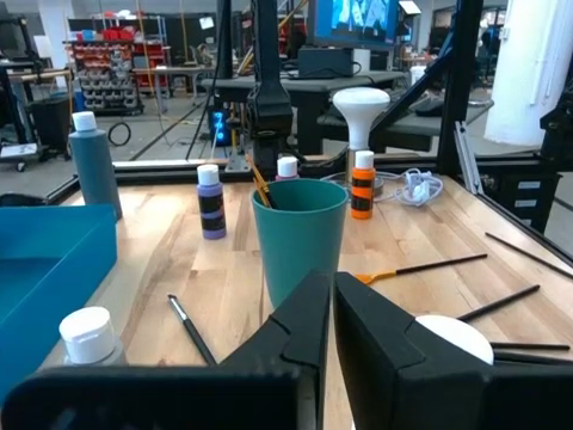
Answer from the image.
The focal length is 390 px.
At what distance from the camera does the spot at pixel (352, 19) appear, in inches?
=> Around 44.7 in.
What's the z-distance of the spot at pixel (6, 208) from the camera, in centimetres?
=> Around 48.7 cm.
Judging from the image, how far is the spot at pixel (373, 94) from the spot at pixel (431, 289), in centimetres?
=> Around 35.4 cm.
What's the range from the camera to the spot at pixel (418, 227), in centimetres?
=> Around 54.9 cm.
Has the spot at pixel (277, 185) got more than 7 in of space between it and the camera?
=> Yes.
